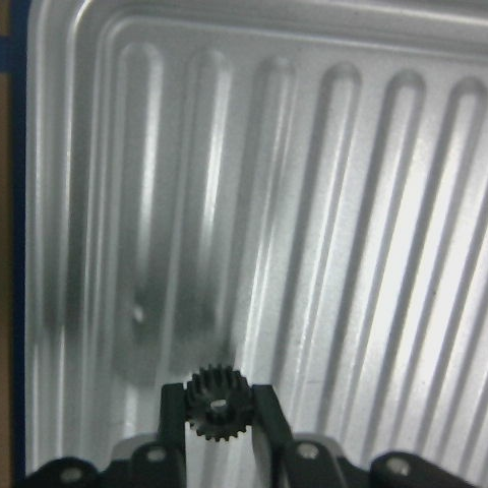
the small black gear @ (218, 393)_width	0.02 m.
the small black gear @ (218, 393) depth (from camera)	0.14 m.
